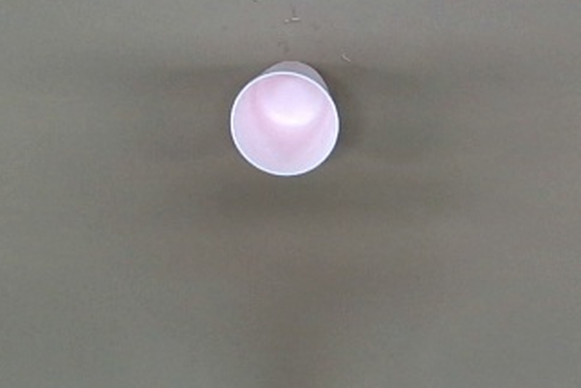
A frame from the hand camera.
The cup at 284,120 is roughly 80 mm across.
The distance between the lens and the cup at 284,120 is 549 mm.
